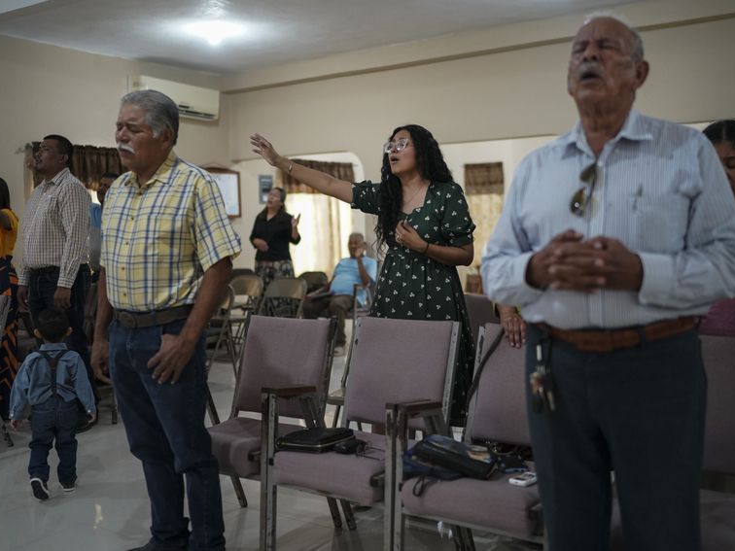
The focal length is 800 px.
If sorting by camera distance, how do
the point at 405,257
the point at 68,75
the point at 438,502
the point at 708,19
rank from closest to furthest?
1. the point at 438,502
2. the point at 405,257
3. the point at 708,19
4. the point at 68,75

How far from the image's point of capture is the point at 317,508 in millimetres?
3379

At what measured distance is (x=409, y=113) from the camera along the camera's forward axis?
7930mm

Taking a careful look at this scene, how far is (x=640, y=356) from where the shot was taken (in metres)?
1.46

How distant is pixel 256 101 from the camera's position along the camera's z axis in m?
9.13

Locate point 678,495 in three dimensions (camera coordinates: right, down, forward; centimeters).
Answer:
(58, 41, 149)

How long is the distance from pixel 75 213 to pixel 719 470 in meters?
3.70

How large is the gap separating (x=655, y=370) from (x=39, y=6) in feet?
17.6

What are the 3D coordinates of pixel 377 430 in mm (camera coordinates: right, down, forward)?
(42, 639, 3304)

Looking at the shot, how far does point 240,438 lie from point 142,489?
3.84 feet

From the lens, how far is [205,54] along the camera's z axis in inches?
319

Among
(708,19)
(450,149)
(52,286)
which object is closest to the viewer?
(52,286)

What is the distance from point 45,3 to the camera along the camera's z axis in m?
5.48

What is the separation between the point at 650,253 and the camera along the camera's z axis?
1.46 metres

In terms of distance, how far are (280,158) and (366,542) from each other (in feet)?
4.97

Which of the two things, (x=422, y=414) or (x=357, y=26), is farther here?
(x=357, y=26)

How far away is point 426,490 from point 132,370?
1.03 metres

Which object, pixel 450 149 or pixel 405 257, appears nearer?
pixel 405 257

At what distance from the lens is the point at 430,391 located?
2.74 metres

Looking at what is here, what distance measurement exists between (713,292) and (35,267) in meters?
4.12

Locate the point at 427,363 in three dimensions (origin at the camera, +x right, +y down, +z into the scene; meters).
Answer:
(0.21, 0.31, 2.79)

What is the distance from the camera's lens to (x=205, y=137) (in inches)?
355
